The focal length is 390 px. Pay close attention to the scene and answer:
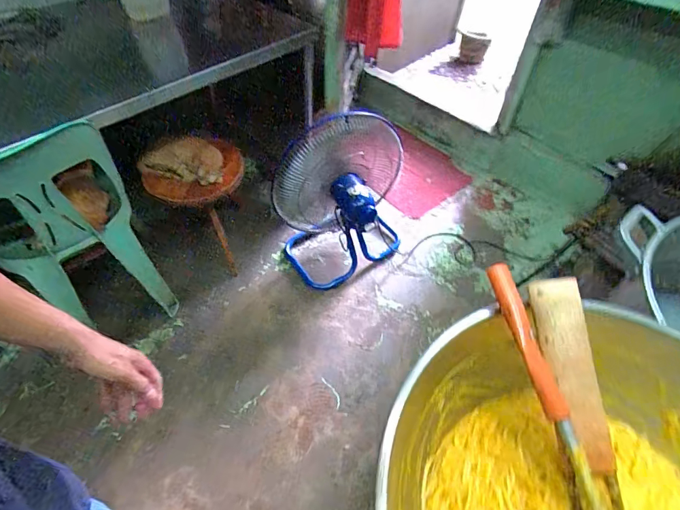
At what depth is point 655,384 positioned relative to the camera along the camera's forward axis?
0.487 m

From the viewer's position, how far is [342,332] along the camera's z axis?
53.75 inches

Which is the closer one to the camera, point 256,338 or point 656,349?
point 656,349

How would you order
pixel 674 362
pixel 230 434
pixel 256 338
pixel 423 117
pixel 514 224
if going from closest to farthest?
pixel 674 362, pixel 230 434, pixel 256 338, pixel 514 224, pixel 423 117

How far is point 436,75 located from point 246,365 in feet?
6.549

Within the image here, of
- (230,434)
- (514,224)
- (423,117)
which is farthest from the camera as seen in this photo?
(423,117)

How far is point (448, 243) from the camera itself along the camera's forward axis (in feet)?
5.257

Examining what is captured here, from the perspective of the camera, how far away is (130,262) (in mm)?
1208

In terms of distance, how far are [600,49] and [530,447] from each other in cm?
110.0

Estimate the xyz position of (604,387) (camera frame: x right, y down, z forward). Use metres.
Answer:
(0.351, 0.176, 0.522)

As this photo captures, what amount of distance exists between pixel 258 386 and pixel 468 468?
0.904 m

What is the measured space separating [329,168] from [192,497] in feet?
3.400

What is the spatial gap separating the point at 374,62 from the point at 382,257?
84.4cm

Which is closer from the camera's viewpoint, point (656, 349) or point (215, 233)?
point (656, 349)

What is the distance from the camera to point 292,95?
1094 millimetres

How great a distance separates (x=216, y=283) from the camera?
1449 millimetres

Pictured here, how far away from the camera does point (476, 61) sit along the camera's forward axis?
2310 millimetres

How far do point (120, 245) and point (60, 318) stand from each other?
2.502ft

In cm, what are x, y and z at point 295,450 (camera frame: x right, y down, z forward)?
(-12.9, 56.5, 113.7)

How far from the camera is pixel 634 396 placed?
503mm

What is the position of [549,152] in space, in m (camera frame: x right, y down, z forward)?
(0.843, -0.411, 1.582)

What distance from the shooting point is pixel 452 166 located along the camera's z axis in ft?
6.116

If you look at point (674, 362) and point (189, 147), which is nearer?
point (674, 362)
